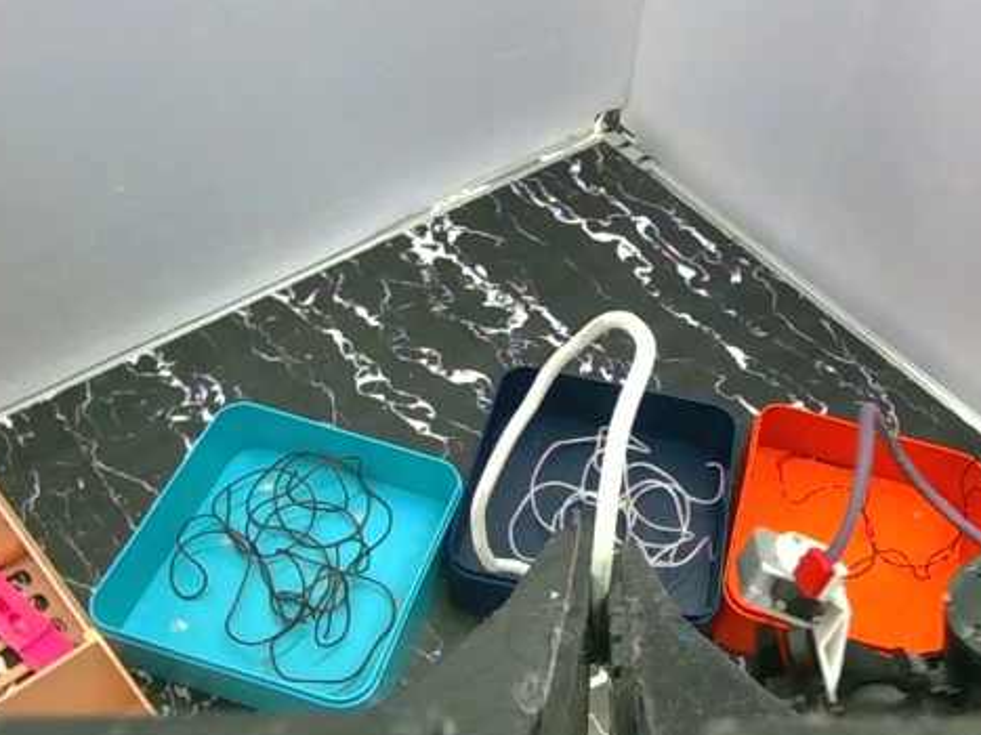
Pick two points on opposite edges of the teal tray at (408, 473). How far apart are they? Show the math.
Physical span ≈ 19.5 cm
Edge pixels: (143, 520), (428, 608)
Span in pixels = sqrt((428 - 143)^2 + (608 - 520)^2) = 298 px
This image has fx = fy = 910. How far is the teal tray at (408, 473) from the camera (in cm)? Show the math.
Depth = focal length * physical span / span in pixels = 910 * 19.5 / 298 = 59.5 cm
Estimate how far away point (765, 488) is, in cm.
72.1
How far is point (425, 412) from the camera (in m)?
0.730
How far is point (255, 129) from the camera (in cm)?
70.2
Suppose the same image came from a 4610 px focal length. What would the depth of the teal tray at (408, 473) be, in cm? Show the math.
Depth = focal length * physical span / span in pixels = 4610 * 19.5 / 298 = 301.7 cm
